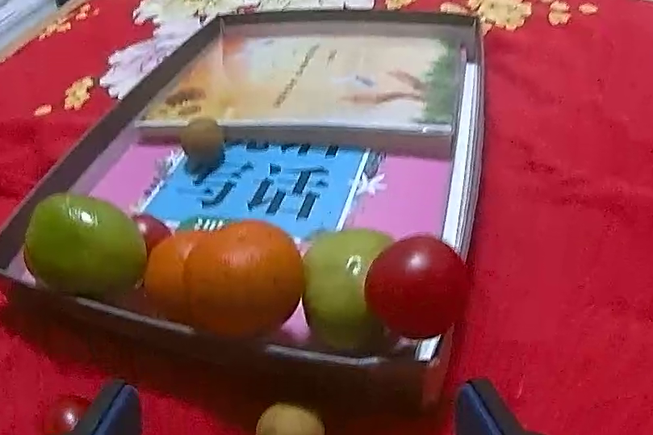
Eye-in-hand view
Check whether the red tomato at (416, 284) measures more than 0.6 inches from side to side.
yes
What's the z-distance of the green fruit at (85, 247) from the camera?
7.1 inches
